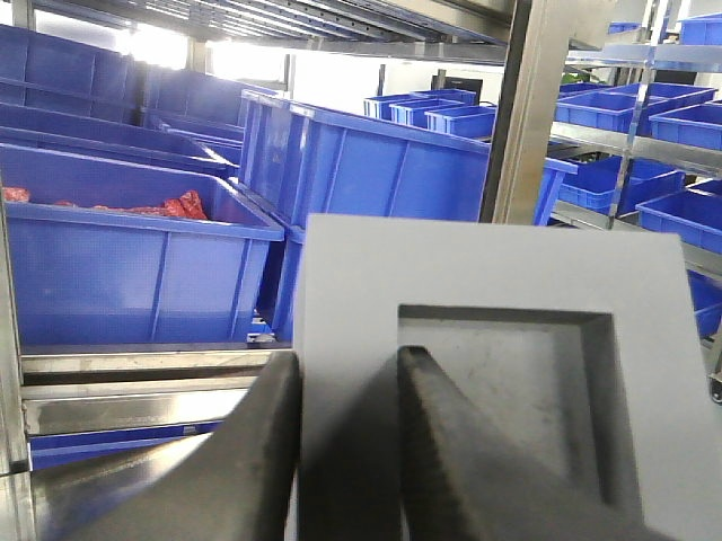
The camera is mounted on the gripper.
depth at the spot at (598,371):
13.8 cm.
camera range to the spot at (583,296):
13.6 cm.
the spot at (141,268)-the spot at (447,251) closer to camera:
The spot at (447,251).
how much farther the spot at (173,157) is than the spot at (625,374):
100.1 cm.
